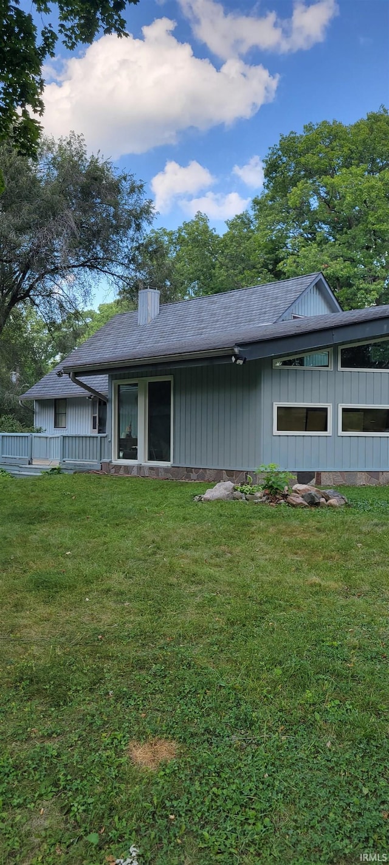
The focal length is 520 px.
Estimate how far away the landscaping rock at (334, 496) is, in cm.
786.7
